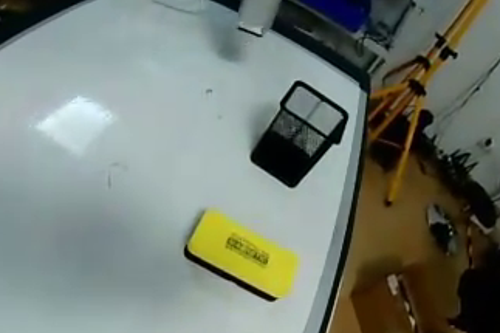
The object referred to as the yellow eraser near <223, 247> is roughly 11.0 cm long.
